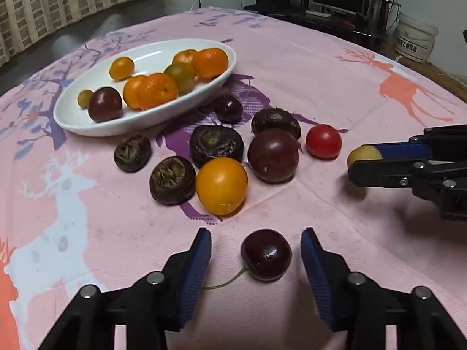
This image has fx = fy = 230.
Assess: is the big orange near (221, 184) narrow enough for a finger spread of 0.025m? (yes/no)
no
The big orange near (221, 184) stays put; to reach it, must the white plate near (151, 59) move farther from the camera or closer to it?
closer
From the white plate near (151, 59), is the big orange near (221, 184) down or up in the frame?
down
The yellowish fruit near (367, 151) is fixed in place. Closer to the camera or farther from it: which way does the white plate near (151, 59) have to go to reach it?
closer
